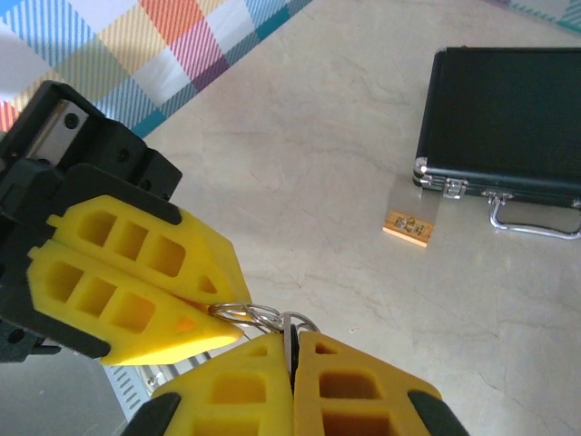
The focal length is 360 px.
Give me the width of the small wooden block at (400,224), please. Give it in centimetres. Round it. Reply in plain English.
Side to side, the width of the small wooden block at (400,224) is about 3 centimetres.
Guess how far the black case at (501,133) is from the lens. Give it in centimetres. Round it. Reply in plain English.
The camera sees the black case at (501,133) at a depth of 43 centimetres.
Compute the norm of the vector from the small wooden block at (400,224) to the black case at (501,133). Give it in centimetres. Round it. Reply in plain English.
Measured in 3D, the distance from the small wooden block at (400,224) to the black case at (501,133) is 16 centimetres.
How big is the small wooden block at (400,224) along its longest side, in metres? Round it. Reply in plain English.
From one end to the other, the small wooden block at (400,224) is roughly 0.06 metres.
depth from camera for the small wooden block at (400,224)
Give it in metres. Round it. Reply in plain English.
Relative to the camera, the small wooden block at (400,224) sits at a depth of 0.47 metres.
